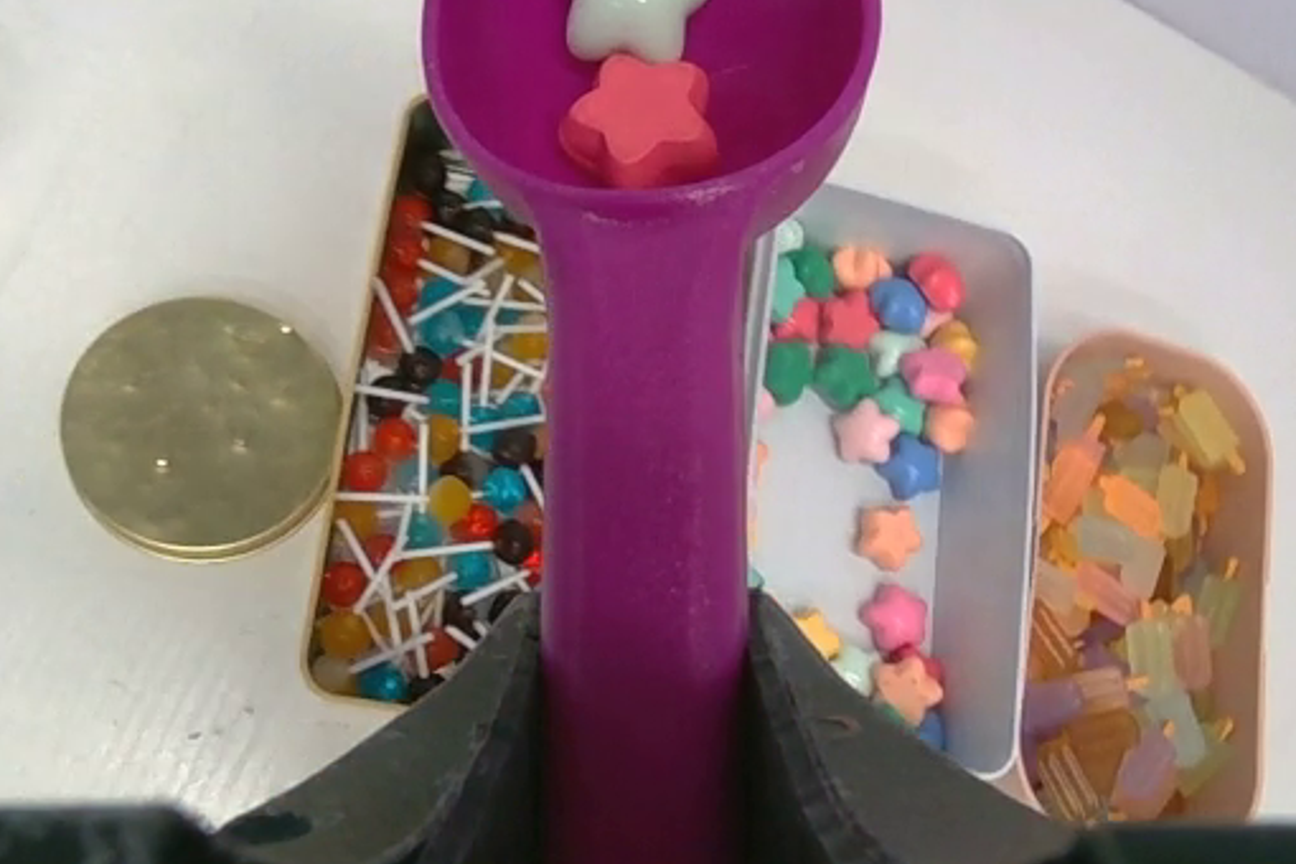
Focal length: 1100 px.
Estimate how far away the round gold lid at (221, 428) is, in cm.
32.2
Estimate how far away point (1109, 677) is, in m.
0.39
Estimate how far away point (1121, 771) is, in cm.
37.7
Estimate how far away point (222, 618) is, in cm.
33.7
